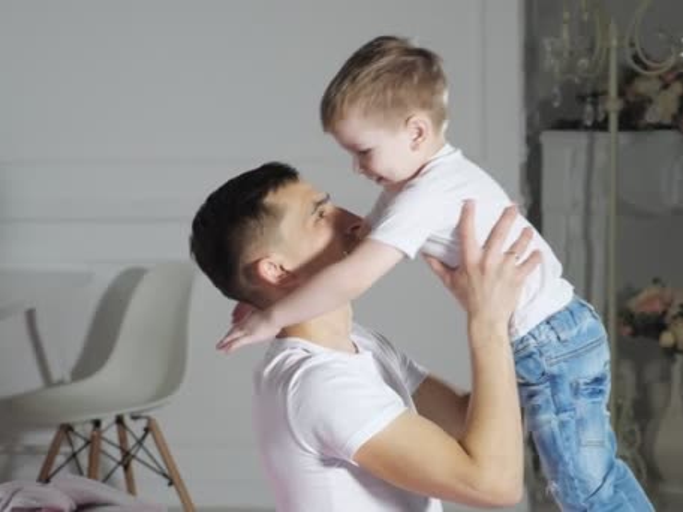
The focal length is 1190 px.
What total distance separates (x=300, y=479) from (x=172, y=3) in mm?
2580

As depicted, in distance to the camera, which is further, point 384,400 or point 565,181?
point 565,181

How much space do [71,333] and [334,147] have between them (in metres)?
1.03

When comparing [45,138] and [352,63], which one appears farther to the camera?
[45,138]

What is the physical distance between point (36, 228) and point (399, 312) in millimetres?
1171

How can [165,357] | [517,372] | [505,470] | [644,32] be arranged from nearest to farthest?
[505,470] → [517,372] → [165,357] → [644,32]

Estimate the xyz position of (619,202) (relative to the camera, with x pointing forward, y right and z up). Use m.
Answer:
(4.32, 1.02, 0.19)

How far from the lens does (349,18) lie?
11.9ft

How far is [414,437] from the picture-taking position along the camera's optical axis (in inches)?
51.3

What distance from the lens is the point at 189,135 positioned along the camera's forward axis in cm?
370

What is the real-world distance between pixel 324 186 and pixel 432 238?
208 centimetres

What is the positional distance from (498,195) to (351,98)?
0.81 feet

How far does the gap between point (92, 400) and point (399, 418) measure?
2.27 m

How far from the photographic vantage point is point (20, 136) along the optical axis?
376cm

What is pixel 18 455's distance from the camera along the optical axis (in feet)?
12.7

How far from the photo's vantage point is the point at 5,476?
3869 mm

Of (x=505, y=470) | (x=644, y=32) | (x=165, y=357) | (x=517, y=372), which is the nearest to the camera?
(x=505, y=470)

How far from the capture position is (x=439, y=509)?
4.90 feet

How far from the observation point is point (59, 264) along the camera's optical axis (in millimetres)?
3772

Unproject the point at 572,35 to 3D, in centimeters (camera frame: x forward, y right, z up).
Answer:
(428, 84, 80)

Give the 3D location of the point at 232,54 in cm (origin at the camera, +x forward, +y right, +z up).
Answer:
(368, -34, 62)

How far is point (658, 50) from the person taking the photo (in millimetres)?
4269

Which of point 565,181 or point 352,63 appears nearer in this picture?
point 352,63
